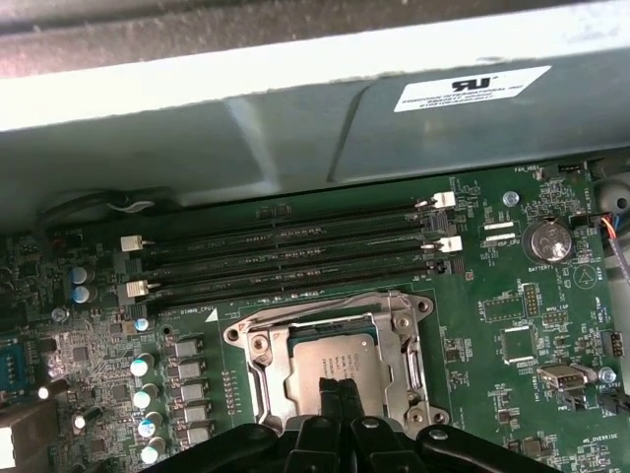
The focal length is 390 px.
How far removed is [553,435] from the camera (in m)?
0.193

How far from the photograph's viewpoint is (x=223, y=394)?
18.9cm

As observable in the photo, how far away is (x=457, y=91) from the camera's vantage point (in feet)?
0.281

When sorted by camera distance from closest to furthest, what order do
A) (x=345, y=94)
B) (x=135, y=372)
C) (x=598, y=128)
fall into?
(x=345, y=94)
(x=598, y=128)
(x=135, y=372)

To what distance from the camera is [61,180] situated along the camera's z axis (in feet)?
0.421

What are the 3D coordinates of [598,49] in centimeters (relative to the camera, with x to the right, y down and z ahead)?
(3.3, -2.2, 4.5)

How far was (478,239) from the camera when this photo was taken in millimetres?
194

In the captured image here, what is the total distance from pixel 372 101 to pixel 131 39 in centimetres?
5.5

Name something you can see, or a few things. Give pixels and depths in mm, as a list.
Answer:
- coin battery (550, 239): 189 mm
- cpu cover (396, 358): 184 mm

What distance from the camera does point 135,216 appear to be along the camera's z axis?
189 millimetres

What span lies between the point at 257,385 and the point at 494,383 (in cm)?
11.7

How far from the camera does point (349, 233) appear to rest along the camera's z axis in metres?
0.190

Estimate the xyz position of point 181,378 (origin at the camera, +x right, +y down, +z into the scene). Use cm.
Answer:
(-6.4, 6.6, 18.5)

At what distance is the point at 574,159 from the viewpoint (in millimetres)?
193

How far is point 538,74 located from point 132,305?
17.0cm

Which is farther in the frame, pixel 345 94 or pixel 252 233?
pixel 252 233

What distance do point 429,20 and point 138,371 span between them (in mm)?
188

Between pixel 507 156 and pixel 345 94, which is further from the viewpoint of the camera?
pixel 507 156
